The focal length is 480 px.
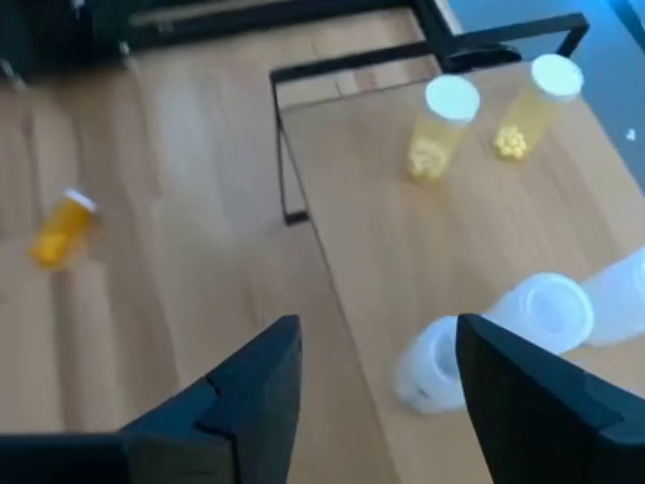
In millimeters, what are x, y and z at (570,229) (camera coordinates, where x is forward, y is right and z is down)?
(271, 144, -7)

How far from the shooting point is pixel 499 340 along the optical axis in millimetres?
88

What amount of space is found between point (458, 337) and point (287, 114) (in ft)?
0.727

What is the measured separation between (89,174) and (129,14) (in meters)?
0.178

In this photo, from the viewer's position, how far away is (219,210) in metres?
0.432

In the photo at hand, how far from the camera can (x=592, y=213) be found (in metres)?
0.275

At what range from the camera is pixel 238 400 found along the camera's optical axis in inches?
2.62

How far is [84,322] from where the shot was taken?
38.7cm

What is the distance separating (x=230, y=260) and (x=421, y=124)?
22.5 cm

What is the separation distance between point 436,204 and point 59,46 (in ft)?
1.325

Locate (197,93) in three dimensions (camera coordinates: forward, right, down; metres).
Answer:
(0.484, -0.124, -0.147)

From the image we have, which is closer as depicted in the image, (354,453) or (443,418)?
(443,418)

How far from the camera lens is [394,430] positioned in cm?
22.2

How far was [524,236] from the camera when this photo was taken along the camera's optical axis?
0.267m

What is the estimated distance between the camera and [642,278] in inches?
7.67

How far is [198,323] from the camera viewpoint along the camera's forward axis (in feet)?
1.277

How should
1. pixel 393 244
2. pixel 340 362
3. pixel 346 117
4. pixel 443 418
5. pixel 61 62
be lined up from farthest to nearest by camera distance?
pixel 61 62, pixel 340 362, pixel 346 117, pixel 393 244, pixel 443 418

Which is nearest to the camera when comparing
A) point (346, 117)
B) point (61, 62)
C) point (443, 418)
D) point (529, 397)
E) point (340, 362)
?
point (529, 397)

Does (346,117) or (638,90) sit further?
(638,90)

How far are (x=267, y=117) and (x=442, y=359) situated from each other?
352 mm

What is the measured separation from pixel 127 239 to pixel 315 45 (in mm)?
281

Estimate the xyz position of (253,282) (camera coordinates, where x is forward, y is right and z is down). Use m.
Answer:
(0.405, -0.058, 0.034)

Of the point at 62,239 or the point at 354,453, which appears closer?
the point at 354,453
